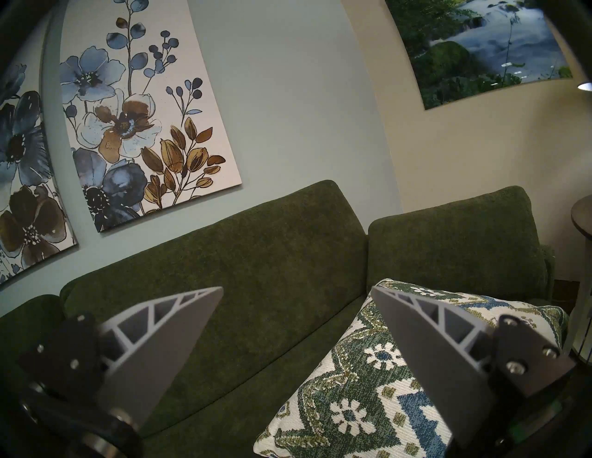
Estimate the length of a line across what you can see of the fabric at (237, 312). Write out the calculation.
True size ≈ 43.4 cm
Edges: (192, 231), (267, 365)
Size in pixels = √((267 − 192)² + (365 − 231)²) = 154 px
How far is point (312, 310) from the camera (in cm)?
67.8
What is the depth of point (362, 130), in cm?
147.4
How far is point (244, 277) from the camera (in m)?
0.631
